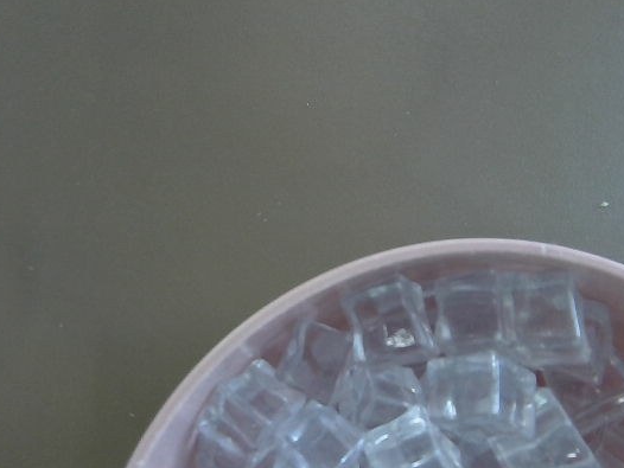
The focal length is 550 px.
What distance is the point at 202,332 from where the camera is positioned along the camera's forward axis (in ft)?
0.769

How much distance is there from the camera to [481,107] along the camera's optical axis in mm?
245

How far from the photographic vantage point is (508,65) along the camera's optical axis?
0.811 feet

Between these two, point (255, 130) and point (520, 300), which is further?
point (255, 130)

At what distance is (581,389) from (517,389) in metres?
0.027

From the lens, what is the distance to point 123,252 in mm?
236

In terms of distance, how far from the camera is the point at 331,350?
0.172 m

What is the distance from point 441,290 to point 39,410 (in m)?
0.175

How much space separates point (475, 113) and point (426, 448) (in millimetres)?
149

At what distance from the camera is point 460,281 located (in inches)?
6.43

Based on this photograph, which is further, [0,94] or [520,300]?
[0,94]

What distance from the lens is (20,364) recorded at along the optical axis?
0.231 m

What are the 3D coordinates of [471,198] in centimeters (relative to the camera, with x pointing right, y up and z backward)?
(7.0, 1.6, -24.2)

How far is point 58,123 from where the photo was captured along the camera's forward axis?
23.9cm

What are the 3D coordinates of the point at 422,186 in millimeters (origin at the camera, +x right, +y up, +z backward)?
(49, 21, -242)

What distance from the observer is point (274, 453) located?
0.542 feet

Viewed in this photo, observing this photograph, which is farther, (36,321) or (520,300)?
(36,321)

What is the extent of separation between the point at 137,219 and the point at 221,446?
10.9 centimetres

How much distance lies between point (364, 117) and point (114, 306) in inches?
5.36

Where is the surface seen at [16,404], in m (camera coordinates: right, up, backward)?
(-0.124, -0.071, -0.230)

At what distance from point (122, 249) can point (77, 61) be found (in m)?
0.087
